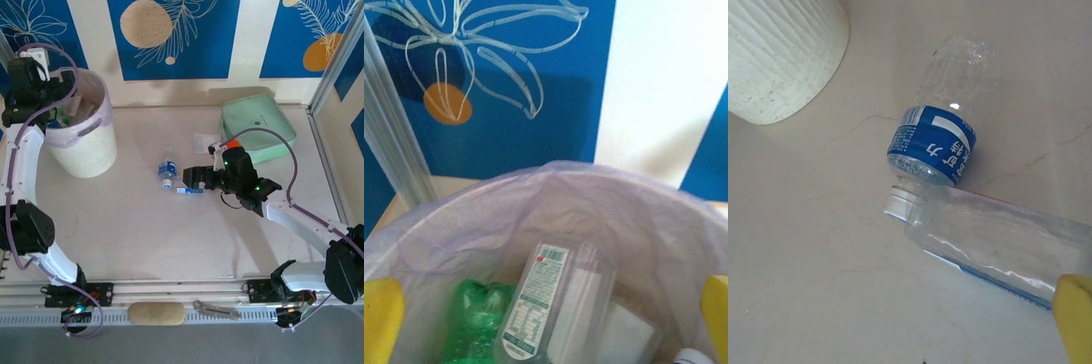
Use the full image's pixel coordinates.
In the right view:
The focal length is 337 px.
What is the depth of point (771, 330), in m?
0.329
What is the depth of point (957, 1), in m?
0.381
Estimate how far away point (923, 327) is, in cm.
25.8
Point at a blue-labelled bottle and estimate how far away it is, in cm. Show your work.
Pixel: (937, 136)
Edges: (905, 114), (975, 145)
Size in pixels = sqrt((975 - 905)**2 + (145 - 114)**2) = 77 px
Real size ~ 6.2 cm
Depth = focal length * real size / size in pixels = 337 * 6.2 / 77 = 27.1 cm
